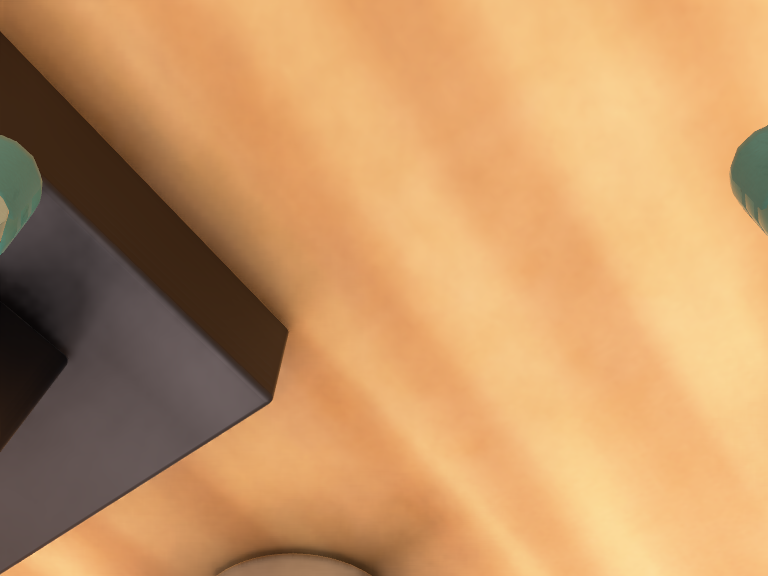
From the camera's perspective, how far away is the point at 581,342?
0.633 ft

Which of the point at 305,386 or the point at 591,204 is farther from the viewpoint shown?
the point at 305,386

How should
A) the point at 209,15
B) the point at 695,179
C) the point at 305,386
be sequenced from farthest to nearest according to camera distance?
the point at 305,386
the point at 695,179
the point at 209,15

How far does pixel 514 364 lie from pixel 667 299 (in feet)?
0.16

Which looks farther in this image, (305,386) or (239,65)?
(305,386)

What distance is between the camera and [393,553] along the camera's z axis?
238mm

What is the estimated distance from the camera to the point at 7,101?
0.14 m

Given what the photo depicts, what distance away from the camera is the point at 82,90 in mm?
156

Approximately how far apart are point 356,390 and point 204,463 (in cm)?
6.2

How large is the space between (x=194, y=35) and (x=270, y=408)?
114 millimetres

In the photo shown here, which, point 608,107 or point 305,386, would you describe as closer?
point 608,107

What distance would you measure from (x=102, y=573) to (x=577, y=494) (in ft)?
0.60

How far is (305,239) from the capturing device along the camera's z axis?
0.18m

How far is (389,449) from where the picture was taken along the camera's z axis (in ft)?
0.70

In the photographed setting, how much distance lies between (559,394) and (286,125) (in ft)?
0.39

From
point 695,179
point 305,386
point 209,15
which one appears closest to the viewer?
point 209,15

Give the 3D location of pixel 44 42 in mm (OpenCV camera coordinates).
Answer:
(-82, -59, 151)

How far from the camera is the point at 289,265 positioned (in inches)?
7.07

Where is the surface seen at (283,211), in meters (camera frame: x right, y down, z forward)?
(-0.028, -0.021, 0.172)

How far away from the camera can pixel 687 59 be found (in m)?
0.15

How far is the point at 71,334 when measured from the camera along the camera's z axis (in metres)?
0.15

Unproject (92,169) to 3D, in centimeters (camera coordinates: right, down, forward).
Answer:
(-6.9, -2.8, 14.8)

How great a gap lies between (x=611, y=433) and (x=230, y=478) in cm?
13.2
